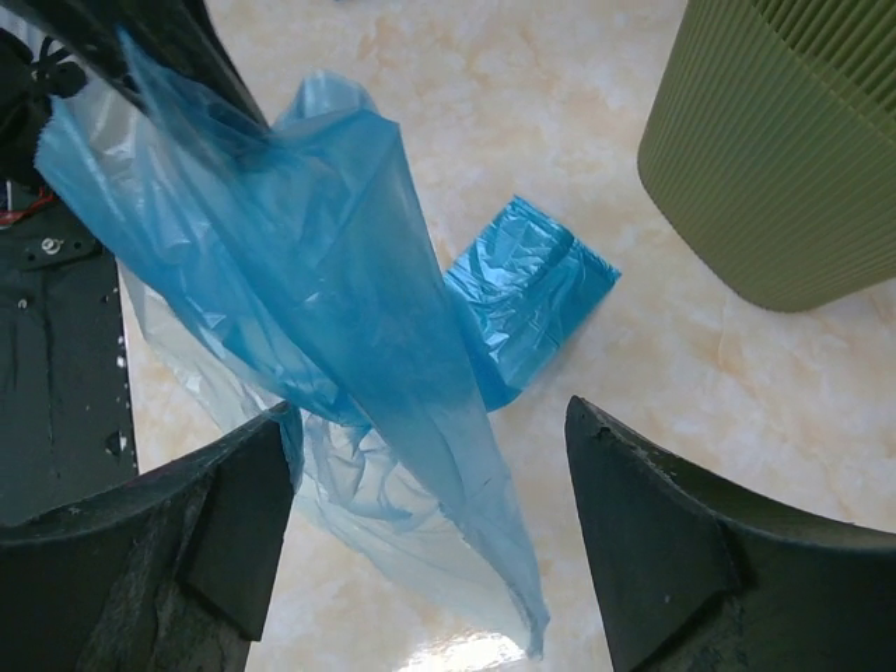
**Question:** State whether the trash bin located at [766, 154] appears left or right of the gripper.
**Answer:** right

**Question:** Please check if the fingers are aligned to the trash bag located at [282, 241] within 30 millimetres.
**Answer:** nope

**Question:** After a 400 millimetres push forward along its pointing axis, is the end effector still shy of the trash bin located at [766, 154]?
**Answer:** nope

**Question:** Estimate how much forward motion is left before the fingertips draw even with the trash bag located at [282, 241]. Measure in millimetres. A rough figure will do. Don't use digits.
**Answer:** five millimetres

